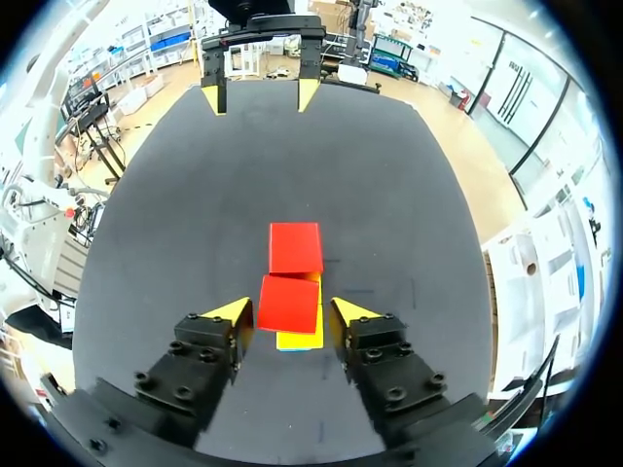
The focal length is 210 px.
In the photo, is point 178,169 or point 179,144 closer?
point 178,169

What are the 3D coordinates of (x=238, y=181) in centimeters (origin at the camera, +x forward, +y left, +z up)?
(28.3, 8.8, 6.6)

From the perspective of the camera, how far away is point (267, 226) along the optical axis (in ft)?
0.831

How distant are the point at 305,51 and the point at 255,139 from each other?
200mm

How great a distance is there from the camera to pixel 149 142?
32.4 cm

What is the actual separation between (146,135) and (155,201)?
6.503 ft

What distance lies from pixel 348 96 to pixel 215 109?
0.398 m

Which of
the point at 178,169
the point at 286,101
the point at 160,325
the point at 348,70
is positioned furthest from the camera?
the point at 348,70

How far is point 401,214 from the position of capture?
277 millimetres

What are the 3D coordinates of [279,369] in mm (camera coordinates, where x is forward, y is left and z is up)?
(175, 20, -147)

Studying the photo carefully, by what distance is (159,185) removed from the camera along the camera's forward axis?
273mm

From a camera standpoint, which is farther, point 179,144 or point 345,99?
point 345,99

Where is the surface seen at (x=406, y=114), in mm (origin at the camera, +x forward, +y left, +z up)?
(440, -291, 306)

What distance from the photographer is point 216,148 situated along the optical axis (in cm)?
31.6

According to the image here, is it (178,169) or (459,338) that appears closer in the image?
(459,338)

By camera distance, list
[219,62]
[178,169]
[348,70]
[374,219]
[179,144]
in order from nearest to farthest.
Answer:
1. [219,62]
2. [374,219]
3. [178,169]
4. [179,144]
5. [348,70]

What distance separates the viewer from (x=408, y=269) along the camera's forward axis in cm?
23.7

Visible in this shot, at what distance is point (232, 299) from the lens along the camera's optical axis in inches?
8.15

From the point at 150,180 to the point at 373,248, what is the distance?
36.3cm

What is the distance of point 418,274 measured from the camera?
0.234 meters

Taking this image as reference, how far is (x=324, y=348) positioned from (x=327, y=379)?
3.7cm

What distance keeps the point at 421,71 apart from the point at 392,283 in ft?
15.521

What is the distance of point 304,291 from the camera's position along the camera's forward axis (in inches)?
4.15
